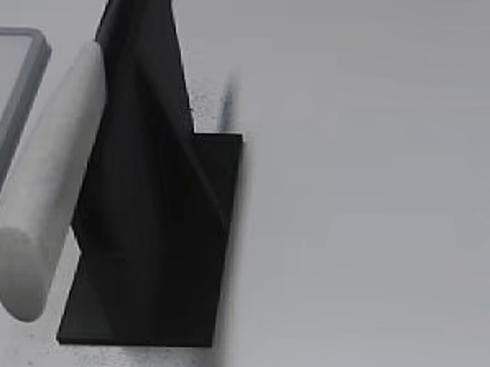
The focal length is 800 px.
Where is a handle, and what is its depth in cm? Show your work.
Location: (45, 204)
Edge pixels: (11, 168), (79, 188)
Size in the image = √((79 − 11)² + (188 − 168)²) = 71 px
True size ≈ 2.4 cm
Distance from the camera = focal length × true size ÷ size in the image = 800 × 2.4 ÷ 71 = 27.0 cm
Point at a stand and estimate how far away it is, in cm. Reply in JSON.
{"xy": [157, 181], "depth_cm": 40.8}
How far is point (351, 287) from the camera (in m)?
0.439
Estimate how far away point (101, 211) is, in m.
0.334
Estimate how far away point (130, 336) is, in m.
0.410
